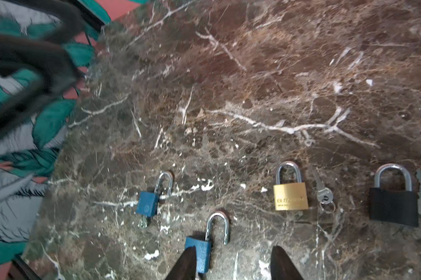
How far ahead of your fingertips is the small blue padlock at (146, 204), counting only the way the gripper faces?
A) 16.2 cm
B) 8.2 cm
A
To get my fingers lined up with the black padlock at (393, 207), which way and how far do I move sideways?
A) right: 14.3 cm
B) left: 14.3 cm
A
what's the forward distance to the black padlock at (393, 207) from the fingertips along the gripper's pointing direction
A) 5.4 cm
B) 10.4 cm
A
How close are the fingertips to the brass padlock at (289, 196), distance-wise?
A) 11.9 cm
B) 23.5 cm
A
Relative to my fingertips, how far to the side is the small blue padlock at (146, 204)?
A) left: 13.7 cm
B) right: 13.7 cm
A
